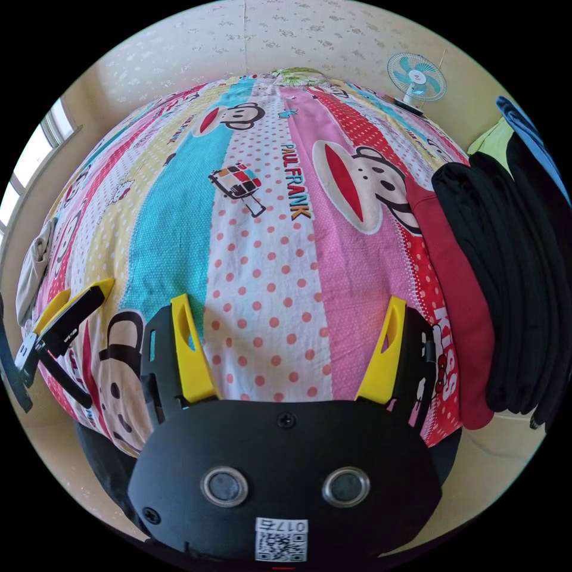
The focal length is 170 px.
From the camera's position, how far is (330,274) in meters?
0.189

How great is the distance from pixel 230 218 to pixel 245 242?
4.9 centimetres

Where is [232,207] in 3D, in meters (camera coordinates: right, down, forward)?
(-0.079, -0.127, 0.227)

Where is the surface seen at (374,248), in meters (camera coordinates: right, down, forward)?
(0.120, -0.058, 0.203)

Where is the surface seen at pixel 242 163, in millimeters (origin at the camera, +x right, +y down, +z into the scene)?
(-81, -245, 260)

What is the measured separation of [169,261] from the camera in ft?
0.652

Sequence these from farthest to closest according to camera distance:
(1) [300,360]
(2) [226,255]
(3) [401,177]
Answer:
(3) [401,177] → (2) [226,255] → (1) [300,360]

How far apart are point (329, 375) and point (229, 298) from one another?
139 millimetres

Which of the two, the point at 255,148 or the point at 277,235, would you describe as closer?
the point at 277,235

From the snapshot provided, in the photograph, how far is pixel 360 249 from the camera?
0.660 ft

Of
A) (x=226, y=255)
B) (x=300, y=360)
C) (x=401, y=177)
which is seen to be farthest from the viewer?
(x=401, y=177)

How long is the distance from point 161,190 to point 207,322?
27.9 cm

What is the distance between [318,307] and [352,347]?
0.186 feet

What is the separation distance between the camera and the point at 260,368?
161 mm

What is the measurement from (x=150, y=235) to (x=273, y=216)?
0.198m

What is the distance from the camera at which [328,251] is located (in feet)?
0.652

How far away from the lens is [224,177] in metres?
0.247

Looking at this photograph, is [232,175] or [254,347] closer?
[254,347]

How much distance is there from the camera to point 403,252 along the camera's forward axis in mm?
206

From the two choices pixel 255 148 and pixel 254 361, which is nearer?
pixel 254 361

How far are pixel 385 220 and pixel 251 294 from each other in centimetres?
23.0

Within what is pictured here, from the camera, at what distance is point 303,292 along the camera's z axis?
0.600 feet

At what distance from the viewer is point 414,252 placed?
211mm
